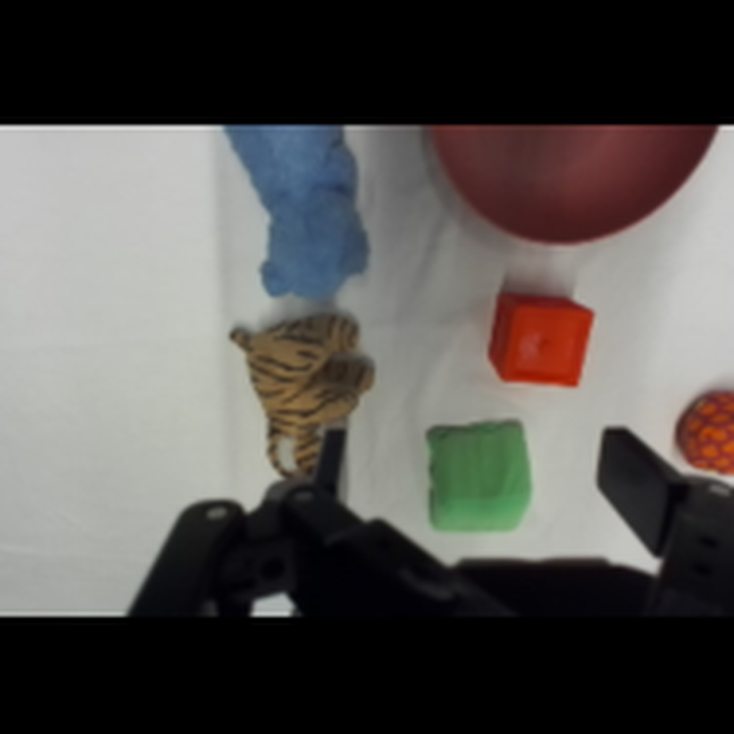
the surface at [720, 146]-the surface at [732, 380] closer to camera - The surface at [720, 146].
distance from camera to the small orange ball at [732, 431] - 34.7 centimeters.
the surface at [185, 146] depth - 35.3 centimeters.
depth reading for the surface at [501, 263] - 36.3 centimeters.
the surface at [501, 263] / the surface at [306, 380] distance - 17.5 centimeters.
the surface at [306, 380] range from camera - 34.4 centimeters.
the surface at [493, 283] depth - 36.8 centimeters.
